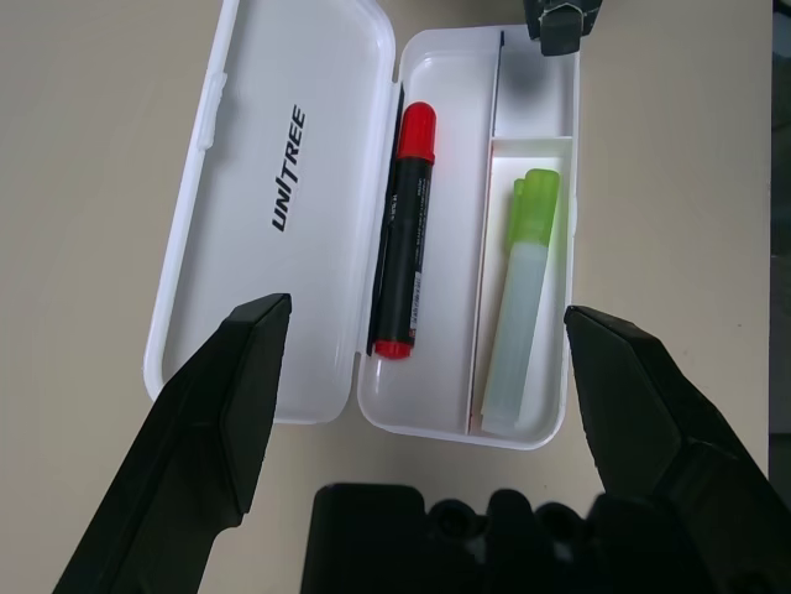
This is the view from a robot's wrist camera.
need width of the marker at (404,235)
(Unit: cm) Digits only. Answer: 1.7
